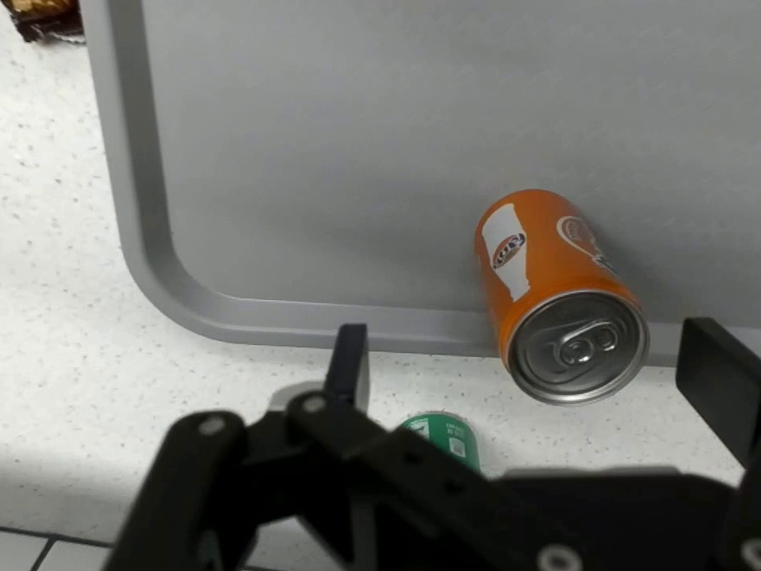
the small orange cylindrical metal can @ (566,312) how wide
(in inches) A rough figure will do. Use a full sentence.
For the small orange cylindrical metal can @ (566,312), the width is 2 in.

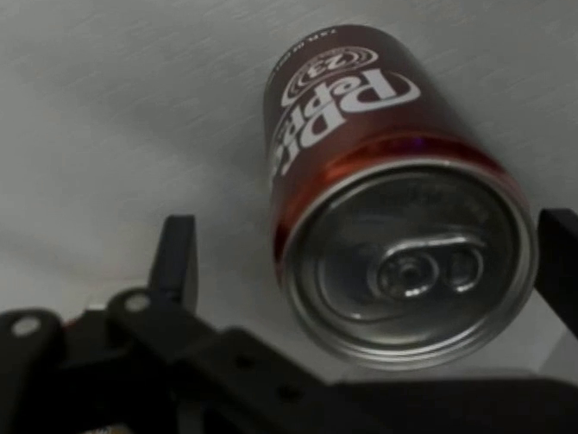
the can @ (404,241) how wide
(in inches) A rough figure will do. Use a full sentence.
For the can @ (404,241), the width is 2 in.

